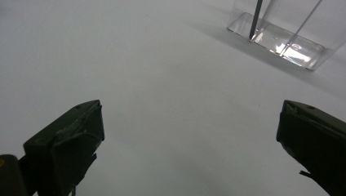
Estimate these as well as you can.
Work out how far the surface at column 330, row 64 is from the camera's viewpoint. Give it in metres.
0.227 m
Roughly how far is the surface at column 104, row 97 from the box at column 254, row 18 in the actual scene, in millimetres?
212 mm
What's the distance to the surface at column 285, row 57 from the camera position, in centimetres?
23.0 cm
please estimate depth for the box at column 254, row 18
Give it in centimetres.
22.9 cm
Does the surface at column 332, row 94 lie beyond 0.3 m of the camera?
No
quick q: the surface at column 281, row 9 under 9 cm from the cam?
No
